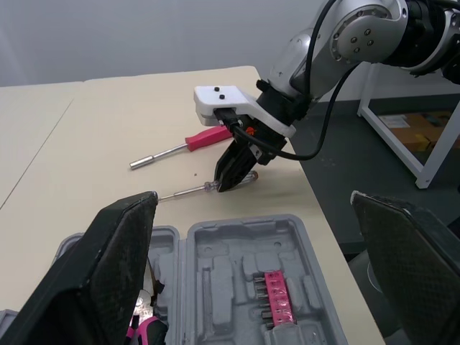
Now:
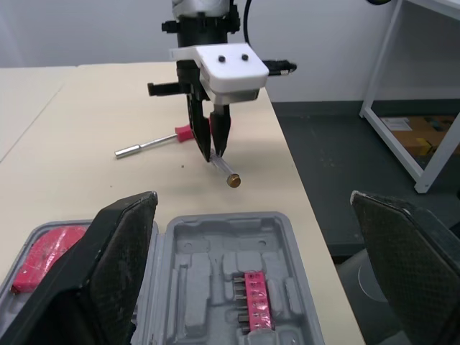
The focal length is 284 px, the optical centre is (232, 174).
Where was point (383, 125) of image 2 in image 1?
[381, 123]
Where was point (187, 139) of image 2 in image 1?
[197, 148]
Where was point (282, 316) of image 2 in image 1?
[302, 311]
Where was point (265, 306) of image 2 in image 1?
[286, 302]
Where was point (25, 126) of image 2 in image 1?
[40, 142]
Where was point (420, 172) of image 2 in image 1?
[420, 168]
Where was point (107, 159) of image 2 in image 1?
[123, 170]
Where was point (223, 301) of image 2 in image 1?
[246, 300]
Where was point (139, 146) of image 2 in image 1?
[153, 157]
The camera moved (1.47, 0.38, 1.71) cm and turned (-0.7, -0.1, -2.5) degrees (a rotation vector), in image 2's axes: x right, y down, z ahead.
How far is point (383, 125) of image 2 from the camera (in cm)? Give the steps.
Same point in image 1: (381, 123)
Lens distortion: small
Without the rotation = (381, 123) rotated by (0.7, 0.1, 2.5) degrees = (384, 126)
Parallax in x = 384 - 383 = 1 px, too small to triangulate
Depth by eye ≈ 158.0 cm
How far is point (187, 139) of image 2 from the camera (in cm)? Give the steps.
Same point in image 1: (197, 148)
Lens distortion: small
Without the rotation = (197, 148) rotated by (0.7, 0.1, 2.5) degrees = (199, 143)
Parallax in x = 199 - 187 = 12 px
Pixels from centre = 199 - 232 = -33 px
Depth = (focal length × move right - pixels from centre × move ahead) / parallax = (284 × 1.47 - (-33) × 1.71) / 12 = (417.48 - (-56.43)) / 12 = 473.91 / 12 = 39.5 cm
